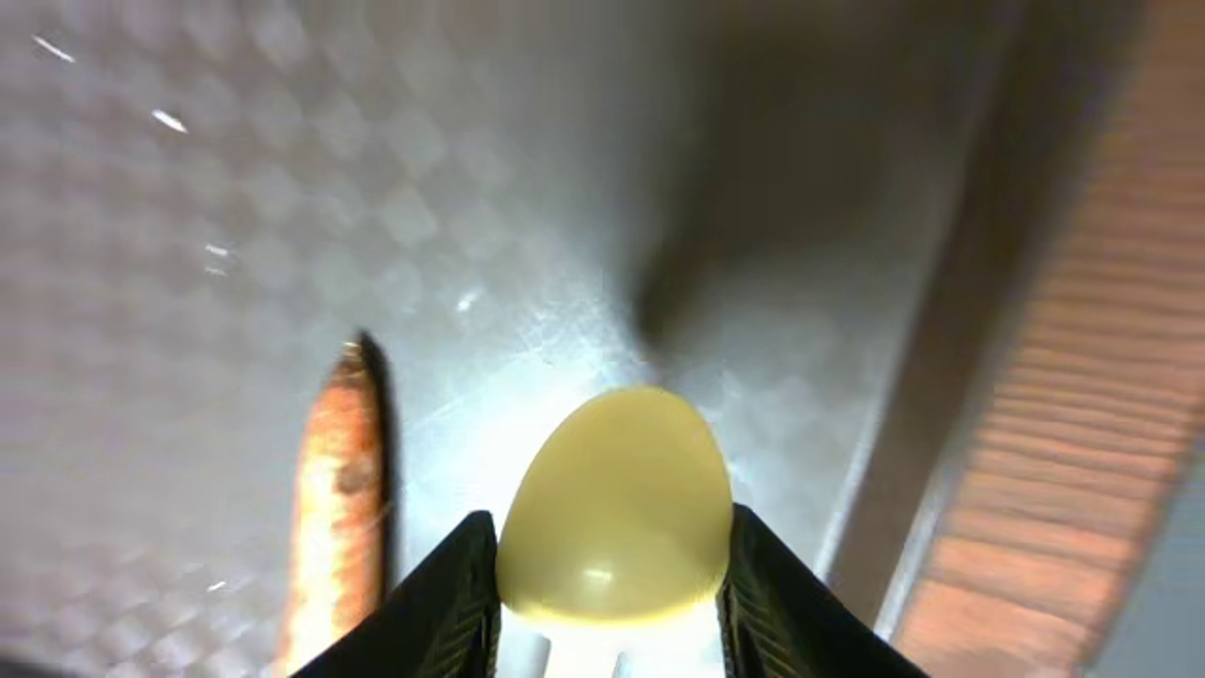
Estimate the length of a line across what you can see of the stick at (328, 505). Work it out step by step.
True span ≈ 2.3 cm
Opposite edges: (294, 502), (390, 513)
Span in pixels = √((390 - 294)² + (513 - 502)²) = 97 px
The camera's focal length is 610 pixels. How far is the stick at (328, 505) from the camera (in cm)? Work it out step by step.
Distance = focal length · true span / span in pixels = 610 · 2.3 / 97 = 14.5 cm
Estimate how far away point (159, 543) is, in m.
0.181
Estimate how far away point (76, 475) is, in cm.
17.9
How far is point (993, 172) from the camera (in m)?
0.125
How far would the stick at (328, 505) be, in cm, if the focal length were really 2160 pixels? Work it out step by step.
Distance = focal length · true span / span in pixels = 2160 · 2.3 / 97 = 51.2 cm
